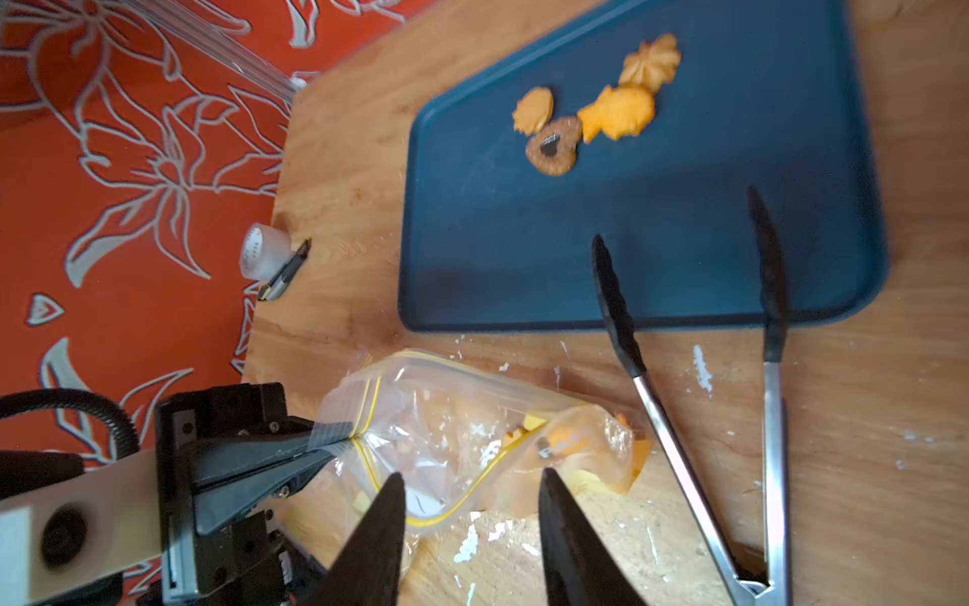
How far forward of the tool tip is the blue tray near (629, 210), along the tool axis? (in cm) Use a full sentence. In the pointing direction, the distance still to close between the jaws and the blue tray near (629, 210) is 20.9 cm.
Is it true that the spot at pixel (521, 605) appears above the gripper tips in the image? No.
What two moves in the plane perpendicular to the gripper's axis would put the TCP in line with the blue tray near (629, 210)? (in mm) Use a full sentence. The sideways and vertical offset from the gripper's axis to the blue tray near (629, 210) is 122 mm right and 24 mm up.
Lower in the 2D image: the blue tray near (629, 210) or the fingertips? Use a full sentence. In the 2D image, the fingertips appear lower than the blue tray near (629, 210).
